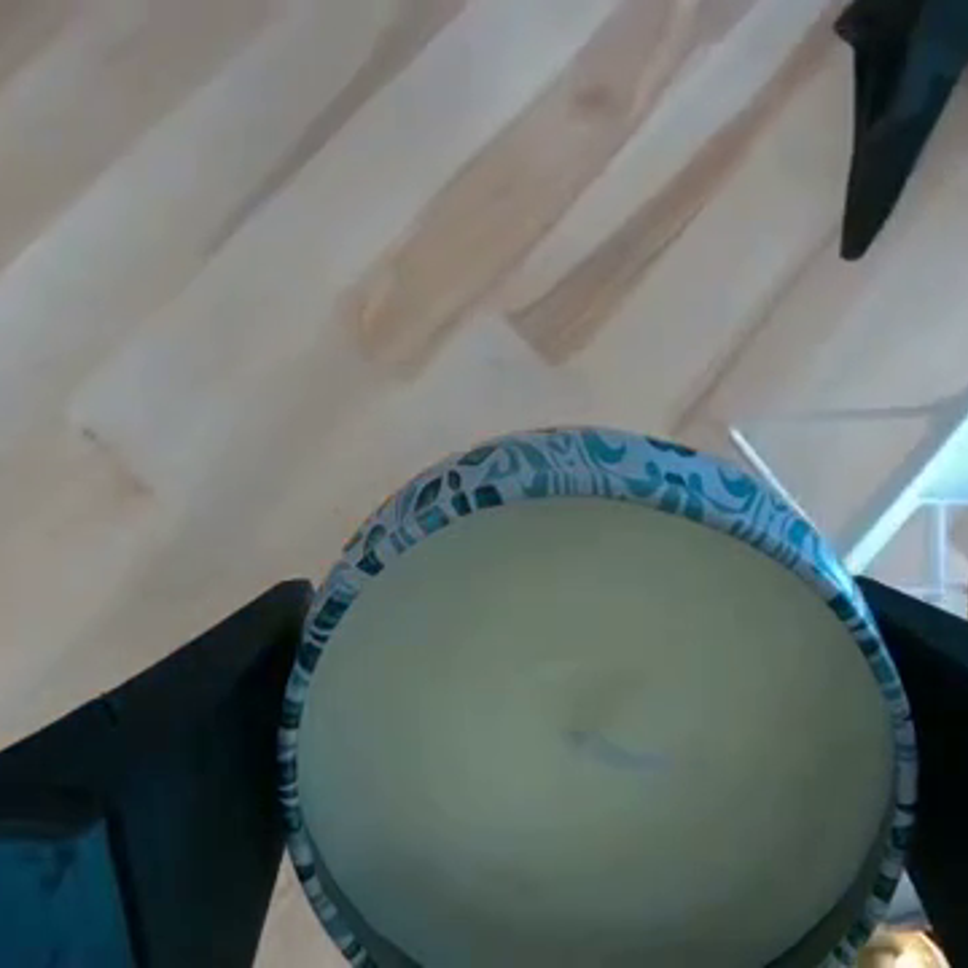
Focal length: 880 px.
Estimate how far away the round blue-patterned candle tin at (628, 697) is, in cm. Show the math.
Real size ~ 5.7 cm
Edges: (283, 697), (904, 697)
Size in pixels = 904 - 283 = 621 px
Depth = focal length * real size / size in pixels = 880 * 5.7 / 621 = 8.1 cm
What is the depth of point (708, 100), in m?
0.396
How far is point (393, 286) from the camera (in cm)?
34.9
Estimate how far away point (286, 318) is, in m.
0.336
